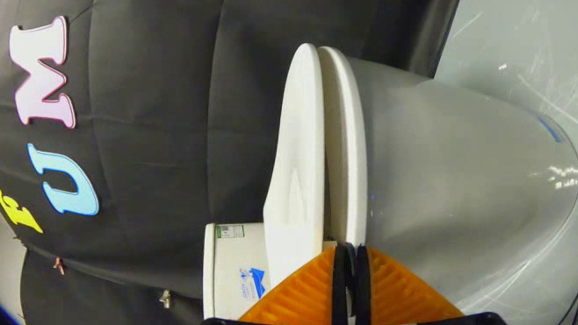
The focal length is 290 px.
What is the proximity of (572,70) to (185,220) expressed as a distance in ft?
3.715

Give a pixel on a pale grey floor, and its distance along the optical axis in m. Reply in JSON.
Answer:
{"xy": [574, 18], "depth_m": 0.215}

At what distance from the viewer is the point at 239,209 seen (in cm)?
95.9

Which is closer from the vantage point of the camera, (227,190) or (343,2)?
(343,2)

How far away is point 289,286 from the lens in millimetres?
109

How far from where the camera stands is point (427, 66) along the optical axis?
63.1 cm

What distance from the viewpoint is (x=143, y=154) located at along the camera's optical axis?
2.623 ft

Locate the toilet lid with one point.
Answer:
(297, 157)

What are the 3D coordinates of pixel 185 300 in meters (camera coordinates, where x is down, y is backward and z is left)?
(0.837, -1.292, 0.586)

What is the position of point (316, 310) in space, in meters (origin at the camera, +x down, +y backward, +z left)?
(0.062, -0.092, -0.007)

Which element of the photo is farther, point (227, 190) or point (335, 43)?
point (227, 190)

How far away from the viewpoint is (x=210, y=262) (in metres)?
0.566

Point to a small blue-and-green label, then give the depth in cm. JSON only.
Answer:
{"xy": [258, 283], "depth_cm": 52.1}

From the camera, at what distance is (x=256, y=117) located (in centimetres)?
75.8

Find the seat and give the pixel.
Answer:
(344, 149)

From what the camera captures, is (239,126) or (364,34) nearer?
(364,34)

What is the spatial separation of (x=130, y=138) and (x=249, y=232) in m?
0.476

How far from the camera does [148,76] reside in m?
0.661

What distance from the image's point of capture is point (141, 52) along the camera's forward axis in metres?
0.618

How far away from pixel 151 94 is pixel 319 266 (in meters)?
0.732

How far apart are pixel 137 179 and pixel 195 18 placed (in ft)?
1.929
